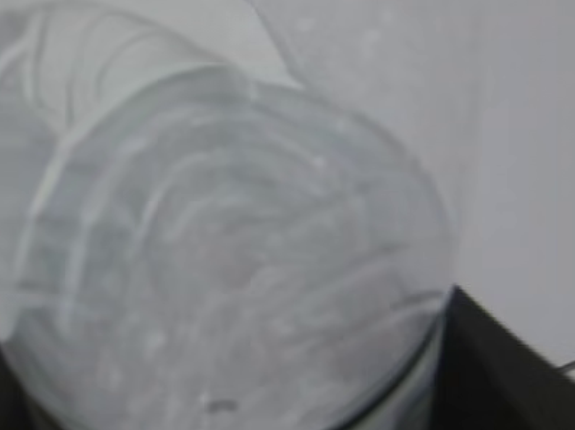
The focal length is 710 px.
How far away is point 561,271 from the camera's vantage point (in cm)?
35.9

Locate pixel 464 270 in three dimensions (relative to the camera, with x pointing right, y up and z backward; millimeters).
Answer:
(93, -29, -385)

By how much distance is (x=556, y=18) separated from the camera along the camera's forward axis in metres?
0.343

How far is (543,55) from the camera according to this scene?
34.9 centimetres

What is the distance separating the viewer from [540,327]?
36.9cm

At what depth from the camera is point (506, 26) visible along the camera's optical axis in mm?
356

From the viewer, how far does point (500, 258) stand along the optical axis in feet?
1.230

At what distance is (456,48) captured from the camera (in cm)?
35.3

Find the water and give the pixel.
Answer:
(222, 280)

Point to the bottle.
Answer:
[180, 47]

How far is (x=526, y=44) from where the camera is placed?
0.352 metres
